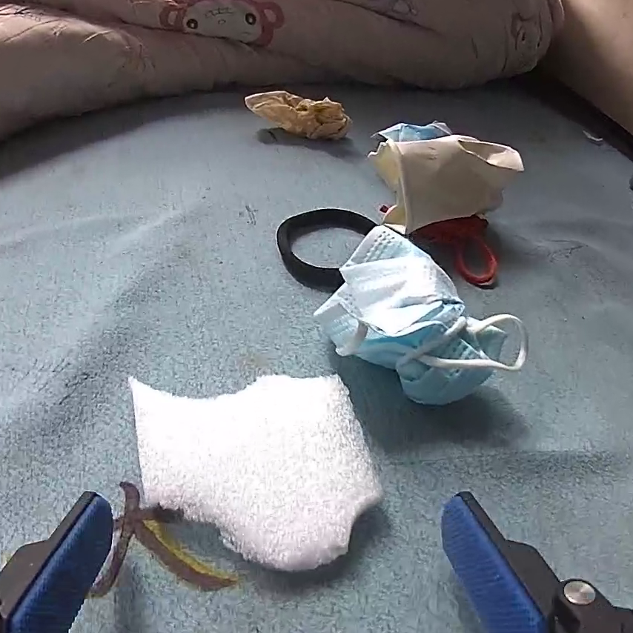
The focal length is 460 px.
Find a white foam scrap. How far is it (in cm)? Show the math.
Location: (270, 461)
Opposite edges: (142, 474), (374, 472)
Apparent span = √((374 − 142)² + (474 − 472)²) = 232 px
True span ≈ 7.1 cm
Depth = focal length × true span / apparent span = 460 × 7.1 / 232 = 14.1 cm
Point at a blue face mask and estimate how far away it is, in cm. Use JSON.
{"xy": [398, 313], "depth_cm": 14.3}
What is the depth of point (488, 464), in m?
0.139
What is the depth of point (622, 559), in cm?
11.7
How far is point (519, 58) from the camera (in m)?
0.384
